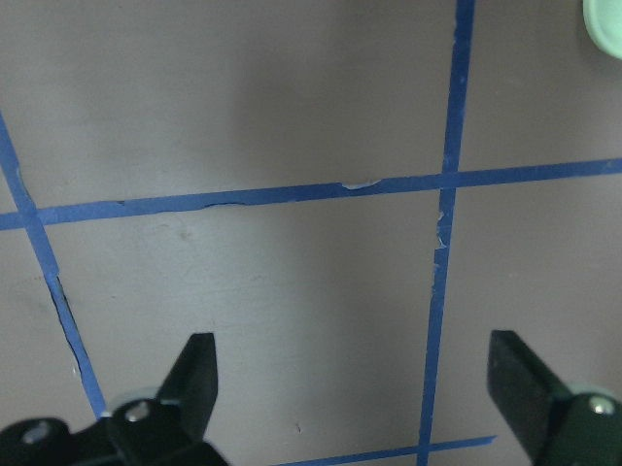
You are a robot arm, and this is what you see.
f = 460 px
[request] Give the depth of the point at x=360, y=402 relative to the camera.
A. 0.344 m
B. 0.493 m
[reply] A
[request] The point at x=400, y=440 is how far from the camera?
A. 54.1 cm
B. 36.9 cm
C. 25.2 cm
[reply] B
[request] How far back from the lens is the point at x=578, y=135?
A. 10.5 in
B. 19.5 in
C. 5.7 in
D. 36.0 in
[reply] A
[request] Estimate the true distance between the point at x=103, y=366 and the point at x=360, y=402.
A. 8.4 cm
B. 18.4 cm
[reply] B
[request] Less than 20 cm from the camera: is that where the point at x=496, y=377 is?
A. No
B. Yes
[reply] B
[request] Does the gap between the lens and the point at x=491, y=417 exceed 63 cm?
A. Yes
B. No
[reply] B
